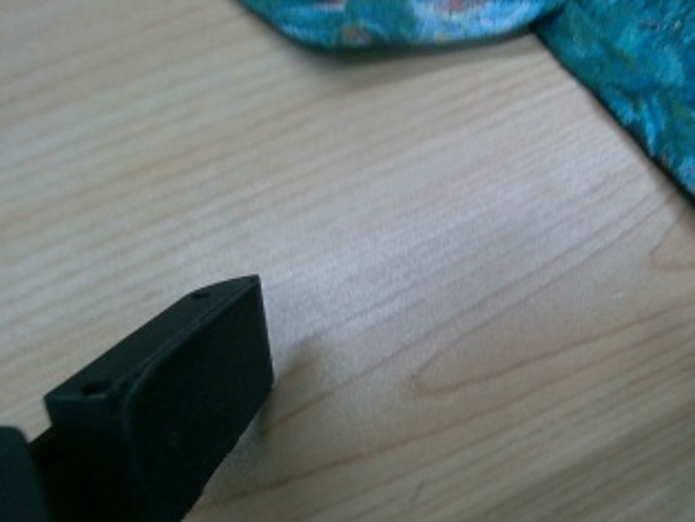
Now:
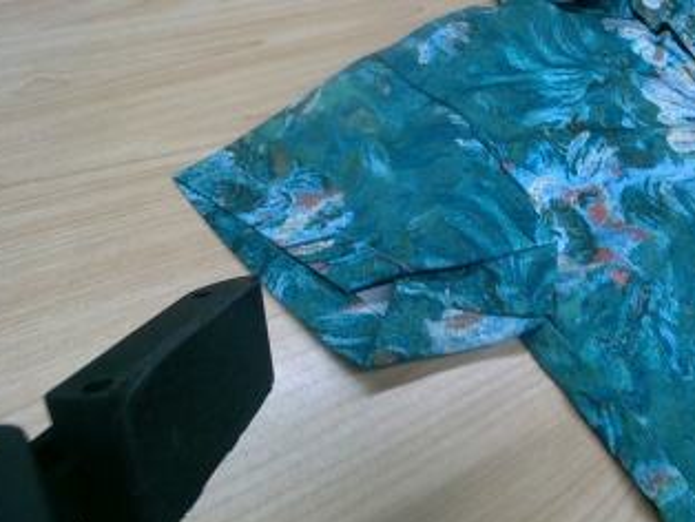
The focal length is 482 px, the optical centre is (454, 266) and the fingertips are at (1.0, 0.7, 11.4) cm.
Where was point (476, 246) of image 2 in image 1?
out of view
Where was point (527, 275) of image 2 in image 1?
out of view
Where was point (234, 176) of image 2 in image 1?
out of view
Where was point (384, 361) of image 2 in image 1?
[353, 40]
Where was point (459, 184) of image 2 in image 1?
out of view
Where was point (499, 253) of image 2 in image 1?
out of view
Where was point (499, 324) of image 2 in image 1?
[507, 7]
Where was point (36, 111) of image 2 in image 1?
out of view
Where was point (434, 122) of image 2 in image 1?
out of view
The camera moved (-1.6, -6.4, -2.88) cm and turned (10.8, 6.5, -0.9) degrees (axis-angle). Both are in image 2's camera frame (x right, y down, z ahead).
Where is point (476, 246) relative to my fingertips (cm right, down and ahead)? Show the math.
In image 1: out of view, so can't triangulate
Depth ≈ 18.3 cm
Right of the camera = (x - centre x) · depth / focal length = (476 - 454) · 18.3 / 482 = 0.8 cm
Down from the camera = (y - centre y) · depth / focal length = (246 - 266) · 18.3 / 482 = -0.8 cm
Offset = (right, down, depth) - fingertips = (0.8, -0.8, 18.3) - (1.0, 0.7, 11.4) = (-0.2, -1.5, 6.9) cm
Between the fingers? no
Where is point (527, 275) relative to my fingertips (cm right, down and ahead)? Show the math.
In image 1: out of view, so can't triangulate
Depth ≈ 18.0 cm
Right of the camera = (x - centre x) · depth / focal length = (527 - 454) · 18.0 / 482 = 2.7 cm
Down from the camera = (y - centre y) · depth / focal length = (275 - 266) · 18.0 / 482 = 0.3 cm
Offset = (right, down, depth) - fingertips = (2.7, 0.3, 18.0) - (1.0, 0.7, 11.4) = (1.7, -0.4, 6.6) cm
Between the fingers? no
